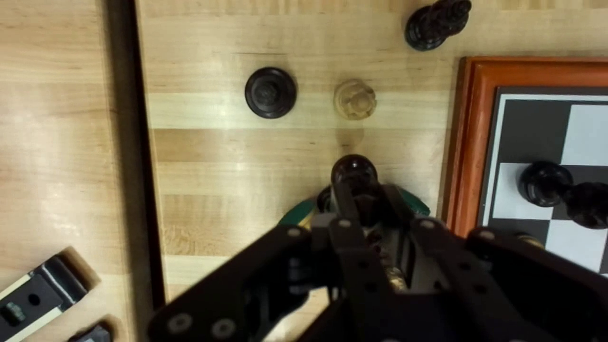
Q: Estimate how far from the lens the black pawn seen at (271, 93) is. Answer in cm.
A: 23.8
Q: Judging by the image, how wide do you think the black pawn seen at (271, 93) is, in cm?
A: 3.6
